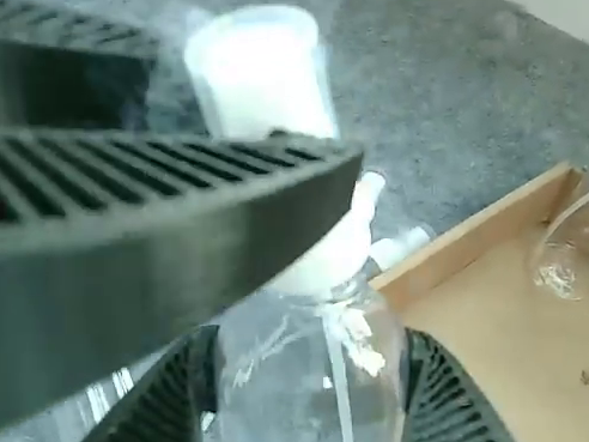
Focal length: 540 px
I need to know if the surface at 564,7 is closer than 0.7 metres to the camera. Yes
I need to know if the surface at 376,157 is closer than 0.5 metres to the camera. Yes
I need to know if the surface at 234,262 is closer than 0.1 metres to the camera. Yes
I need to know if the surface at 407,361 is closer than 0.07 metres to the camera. No
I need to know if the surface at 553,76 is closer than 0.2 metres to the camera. No
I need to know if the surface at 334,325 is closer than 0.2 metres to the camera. Yes
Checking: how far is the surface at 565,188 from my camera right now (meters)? 0.274 metres
